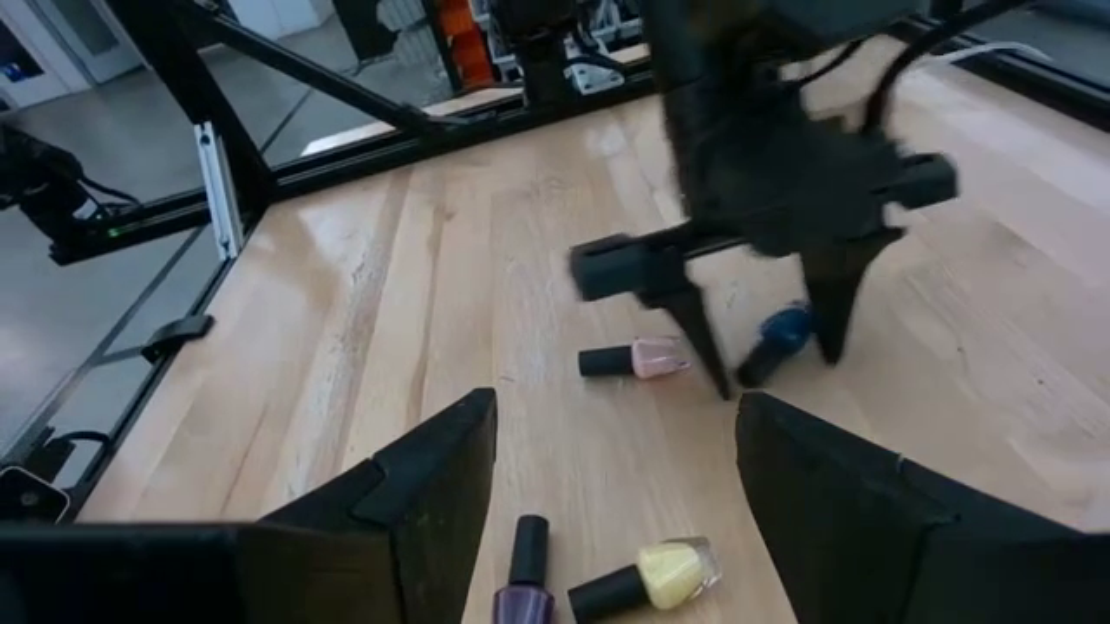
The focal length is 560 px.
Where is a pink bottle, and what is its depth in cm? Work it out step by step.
Pixel: (652, 357)
Edge pixels: (578, 358), (684, 358)
Apparent size = 684 − 578 = 106 px
Physical size ≈ 6.0 cm
Depth = focal length × physical size / apparent size = 560 × 6.0 / 106 = 31.7 cm
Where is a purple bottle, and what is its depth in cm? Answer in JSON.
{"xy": [522, 600], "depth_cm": 22.8}
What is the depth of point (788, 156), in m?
0.214
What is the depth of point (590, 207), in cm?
47.6
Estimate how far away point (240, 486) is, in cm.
33.5
